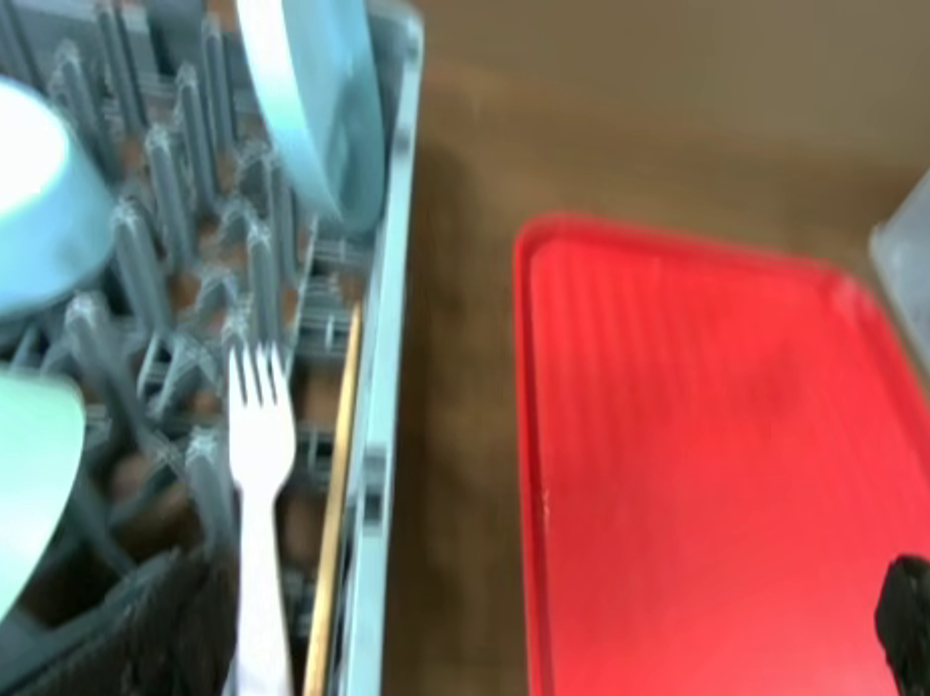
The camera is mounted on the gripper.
Operator: how much do we shift the wrist sideways to center the fingers on the fork
[meters] Use signs: + is right.
Robot: -0.114
Operator: How far must you still advance to be level with the fork (meters)?
Robot: 0.147
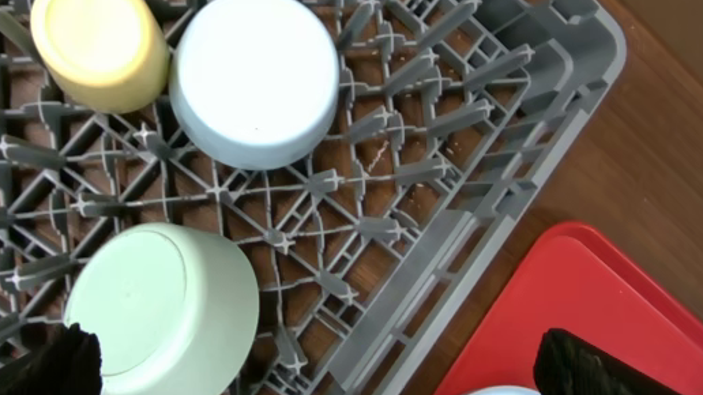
Operator: how much do we shift the wrist sideways to center the fingers on the yellow cup
[meters] Use signs: + is right.
Robot: -0.110
Operator: How far must you still advance to be level with the grey rack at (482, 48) (meters)?
Robot: 0.338
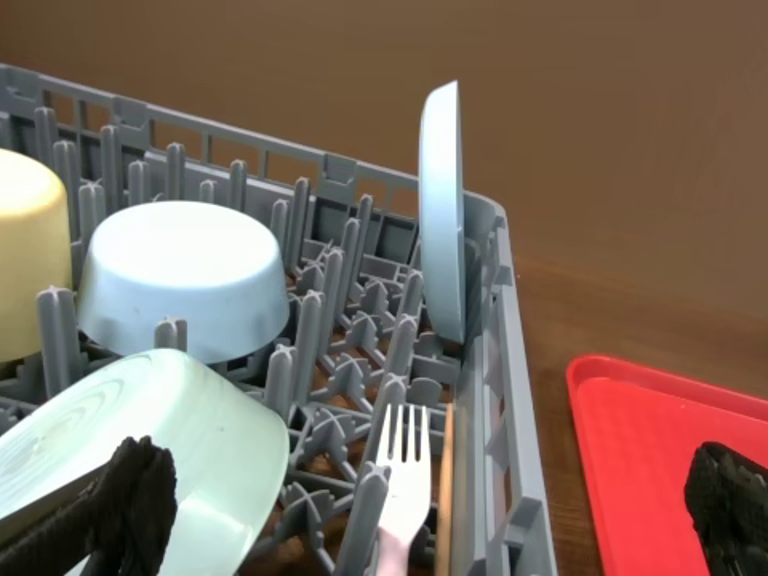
Operator: how much do we shift the wrist sideways to center the fingers on the white plastic fork
[meters] Positive means right.
Robot: -0.009
Operator: How far must you still advance to be level with the white plastic fork (meters)?
Robot: 0.083
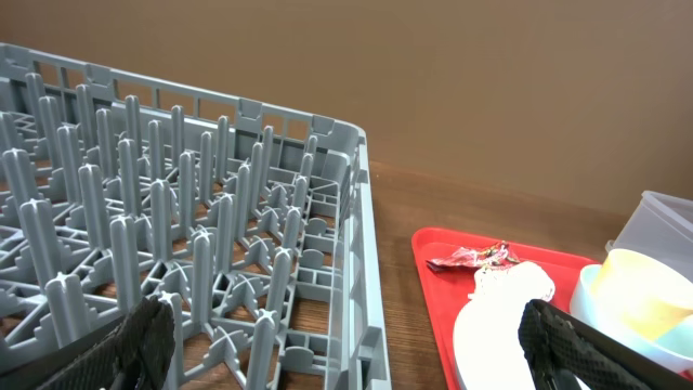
Operator: how much do we shift the wrist sideways to center the fingers on the bowl at (667, 351)
[meters] Use signs: + is right.
Robot: 0.276
Operator: How far must you still advance to be level with the crinkled red wrapper (meters)?
Robot: 0.280
